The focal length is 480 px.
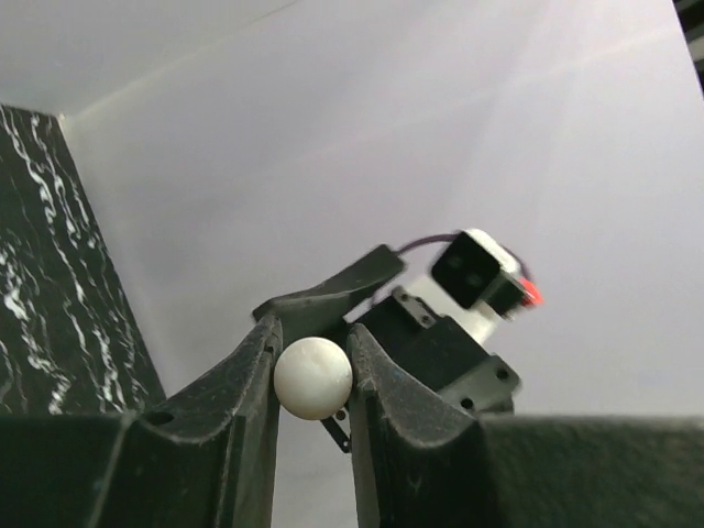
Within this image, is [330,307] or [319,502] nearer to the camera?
[330,307]

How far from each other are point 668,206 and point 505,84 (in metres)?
0.298

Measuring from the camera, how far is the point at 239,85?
0.796 metres

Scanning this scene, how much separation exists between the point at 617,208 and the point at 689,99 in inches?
6.87

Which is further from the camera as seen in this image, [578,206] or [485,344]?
[485,344]

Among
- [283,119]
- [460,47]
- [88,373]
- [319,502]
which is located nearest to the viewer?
[88,373]

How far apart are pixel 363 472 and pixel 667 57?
822 millimetres

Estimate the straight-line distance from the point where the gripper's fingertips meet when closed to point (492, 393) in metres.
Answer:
0.148

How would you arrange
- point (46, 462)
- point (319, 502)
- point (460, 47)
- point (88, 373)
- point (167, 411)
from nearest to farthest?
point (46, 462), point (167, 411), point (88, 373), point (460, 47), point (319, 502)

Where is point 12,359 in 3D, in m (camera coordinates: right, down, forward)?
(-0.418, 0.117, 0.553)

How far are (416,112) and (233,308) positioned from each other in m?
0.459

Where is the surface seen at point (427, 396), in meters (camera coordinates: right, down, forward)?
(0.014, 0.025, 0.089)

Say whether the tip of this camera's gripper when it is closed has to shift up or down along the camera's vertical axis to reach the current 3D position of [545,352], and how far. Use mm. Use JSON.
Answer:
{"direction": "down", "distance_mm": 126}

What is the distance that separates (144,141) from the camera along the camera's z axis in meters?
0.827

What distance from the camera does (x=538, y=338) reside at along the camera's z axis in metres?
0.789

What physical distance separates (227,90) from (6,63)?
320mm

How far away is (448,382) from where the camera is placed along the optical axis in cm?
26.6

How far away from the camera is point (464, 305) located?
31.5cm

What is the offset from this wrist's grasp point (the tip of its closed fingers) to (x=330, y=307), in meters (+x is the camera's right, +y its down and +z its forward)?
(0.000, 0.005, 0.111)

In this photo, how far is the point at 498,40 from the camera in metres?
0.730

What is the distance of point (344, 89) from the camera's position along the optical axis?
2.529 ft

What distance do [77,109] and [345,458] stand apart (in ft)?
2.620

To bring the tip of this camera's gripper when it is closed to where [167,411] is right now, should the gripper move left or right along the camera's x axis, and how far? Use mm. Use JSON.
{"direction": "left", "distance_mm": 18}

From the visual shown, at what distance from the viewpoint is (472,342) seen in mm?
285

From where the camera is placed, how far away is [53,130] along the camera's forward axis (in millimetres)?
767

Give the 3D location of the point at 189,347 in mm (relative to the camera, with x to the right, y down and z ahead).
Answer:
(-304, 155, 870)

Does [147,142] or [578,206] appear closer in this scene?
[578,206]
